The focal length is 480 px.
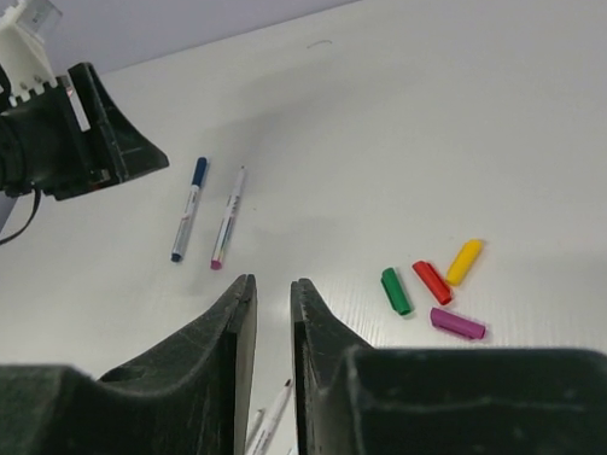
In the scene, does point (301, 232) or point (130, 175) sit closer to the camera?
point (130, 175)

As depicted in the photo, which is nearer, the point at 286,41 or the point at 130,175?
the point at 130,175

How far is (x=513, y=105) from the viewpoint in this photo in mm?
452

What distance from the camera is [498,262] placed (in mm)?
381

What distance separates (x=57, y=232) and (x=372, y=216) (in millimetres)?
460

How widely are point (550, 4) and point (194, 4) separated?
1.546 ft

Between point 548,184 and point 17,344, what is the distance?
61.3 centimetres

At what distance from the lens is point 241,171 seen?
0.556 metres

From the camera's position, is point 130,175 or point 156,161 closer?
point 130,175

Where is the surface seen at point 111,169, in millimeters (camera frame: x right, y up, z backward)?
(-157, 47, -383)

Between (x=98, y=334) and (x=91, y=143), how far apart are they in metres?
0.242

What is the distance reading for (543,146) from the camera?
0.417 meters

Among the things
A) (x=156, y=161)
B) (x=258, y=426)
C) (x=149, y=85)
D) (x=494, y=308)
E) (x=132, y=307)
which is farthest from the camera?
(x=149, y=85)

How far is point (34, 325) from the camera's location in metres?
0.579

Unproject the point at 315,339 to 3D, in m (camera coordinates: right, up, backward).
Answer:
(0.002, -0.022, -0.094)

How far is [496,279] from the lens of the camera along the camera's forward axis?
37.5cm

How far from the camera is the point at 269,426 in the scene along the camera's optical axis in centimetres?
38.9

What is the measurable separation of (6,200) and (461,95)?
28.96 inches

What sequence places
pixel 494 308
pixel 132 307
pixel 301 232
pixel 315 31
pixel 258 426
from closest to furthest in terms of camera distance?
pixel 494 308 < pixel 258 426 < pixel 301 232 < pixel 132 307 < pixel 315 31

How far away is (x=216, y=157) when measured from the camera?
594 mm

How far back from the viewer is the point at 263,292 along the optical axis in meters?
0.460

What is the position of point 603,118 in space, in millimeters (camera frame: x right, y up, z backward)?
(256, 93, -407)

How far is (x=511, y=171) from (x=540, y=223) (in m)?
0.057
